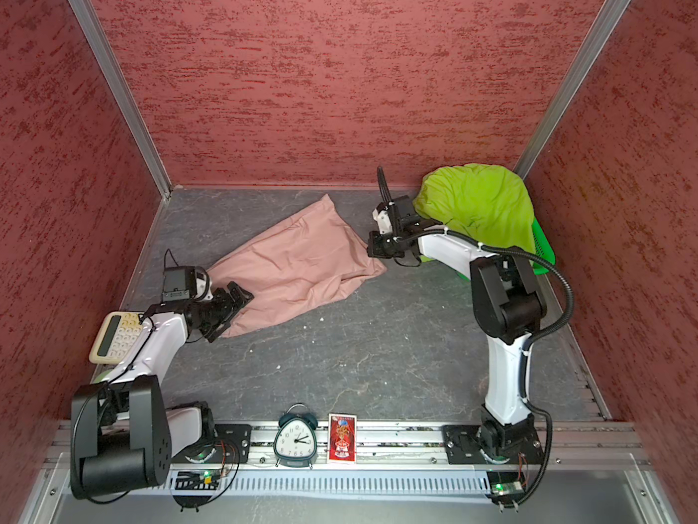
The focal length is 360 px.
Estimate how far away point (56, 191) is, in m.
0.76
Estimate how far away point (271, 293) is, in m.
0.95
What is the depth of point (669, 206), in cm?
70.2
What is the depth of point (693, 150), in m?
0.66
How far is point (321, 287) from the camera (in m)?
0.93
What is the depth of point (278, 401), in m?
0.81
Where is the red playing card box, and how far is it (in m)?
(342, 444), 0.741 m
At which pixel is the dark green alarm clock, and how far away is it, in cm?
(296, 438), 72.6 cm
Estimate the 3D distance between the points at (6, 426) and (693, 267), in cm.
126.8
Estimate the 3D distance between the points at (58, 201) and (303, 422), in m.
0.69
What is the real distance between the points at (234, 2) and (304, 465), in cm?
99.4
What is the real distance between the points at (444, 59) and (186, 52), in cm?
65.3
